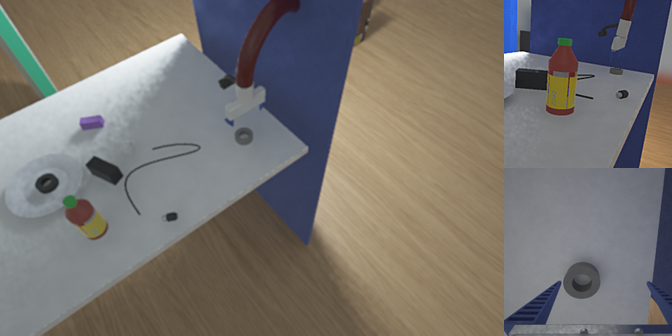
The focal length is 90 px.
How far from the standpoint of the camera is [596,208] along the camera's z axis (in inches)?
5.54

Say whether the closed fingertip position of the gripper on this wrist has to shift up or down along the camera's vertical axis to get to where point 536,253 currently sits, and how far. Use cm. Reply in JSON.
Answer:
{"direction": "up", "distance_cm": 3.4}

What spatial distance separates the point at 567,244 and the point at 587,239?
0.033 meters

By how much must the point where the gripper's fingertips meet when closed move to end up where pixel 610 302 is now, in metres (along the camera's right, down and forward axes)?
(0.025, 0.065, 0.074)

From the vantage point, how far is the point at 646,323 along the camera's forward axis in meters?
0.200

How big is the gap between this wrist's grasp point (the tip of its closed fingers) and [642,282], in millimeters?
109

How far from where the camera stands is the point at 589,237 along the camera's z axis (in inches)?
5.99

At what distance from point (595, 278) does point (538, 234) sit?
112 mm

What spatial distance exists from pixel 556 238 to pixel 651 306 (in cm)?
178.3

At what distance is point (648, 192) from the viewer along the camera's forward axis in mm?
133

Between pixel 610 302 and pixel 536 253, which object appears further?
pixel 610 302

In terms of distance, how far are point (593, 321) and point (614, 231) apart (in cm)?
18.9

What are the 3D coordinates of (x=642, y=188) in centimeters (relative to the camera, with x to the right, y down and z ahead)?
(8.1, -9.4, 13.2)

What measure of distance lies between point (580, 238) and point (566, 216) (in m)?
0.039

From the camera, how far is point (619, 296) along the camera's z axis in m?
0.181

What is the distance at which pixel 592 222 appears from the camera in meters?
0.146

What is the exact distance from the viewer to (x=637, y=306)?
18.8 centimetres

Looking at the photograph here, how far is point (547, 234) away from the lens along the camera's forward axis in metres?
0.152

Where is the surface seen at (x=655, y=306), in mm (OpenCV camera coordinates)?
(1031, 833, 1337)

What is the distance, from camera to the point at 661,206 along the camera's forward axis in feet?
0.772

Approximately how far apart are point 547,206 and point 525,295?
0.158 m

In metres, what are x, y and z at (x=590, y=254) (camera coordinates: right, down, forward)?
(0.006, 0.004, 0.159)
